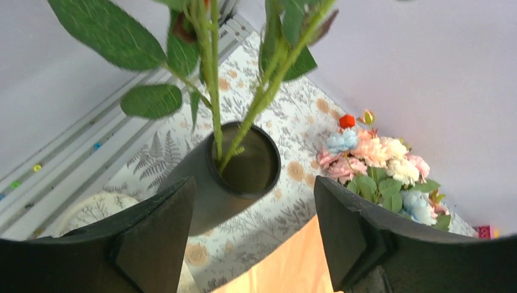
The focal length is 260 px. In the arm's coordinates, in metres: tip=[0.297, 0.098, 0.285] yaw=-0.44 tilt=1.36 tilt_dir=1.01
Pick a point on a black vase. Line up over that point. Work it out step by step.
Black vase: pixel (230, 190)
Where the gripper would land: (165, 238)
Error right in the image ≈ 0.010 m
Error up in the image ≈ 0.014 m
Image right, in the arm's axes = (cos(yaw), sin(yaw)) = (cos(-0.44), sin(-0.44)) = (0.905, -0.426)
Image up, in the arm's axes = (-sin(yaw), cos(yaw)) = (0.426, 0.905)
Move = error right * image right + error up * image up = 0.010 * (0.905, -0.426) + 0.014 * (0.426, 0.905) = (0.015, 0.008) m
Goal = tip + move = (0.297, 0.098) + (0.015, 0.008) = (0.312, 0.106) m
Distance to move = sqrt(0.015^2 + 0.008^2) = 0.017 m
Lined up before moving (within 0.02 m)? 0.017 < 0.02, so yes
